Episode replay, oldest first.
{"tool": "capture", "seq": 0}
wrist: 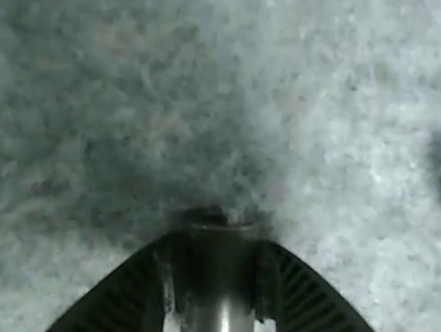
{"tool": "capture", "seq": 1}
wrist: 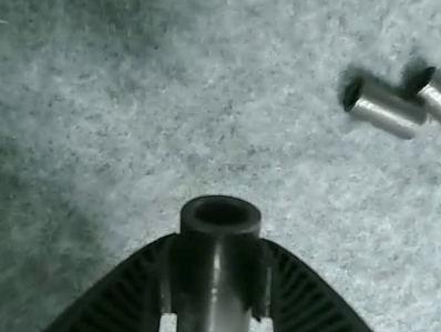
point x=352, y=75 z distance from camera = 22.7 centimetres
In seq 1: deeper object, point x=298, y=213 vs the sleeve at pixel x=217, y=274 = point x=298, y=213
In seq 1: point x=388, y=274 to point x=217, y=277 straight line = 14.8 centimetres
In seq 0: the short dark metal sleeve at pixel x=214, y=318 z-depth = 11.0 centimetres
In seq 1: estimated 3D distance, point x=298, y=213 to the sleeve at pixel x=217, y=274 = 11.8 centimetres
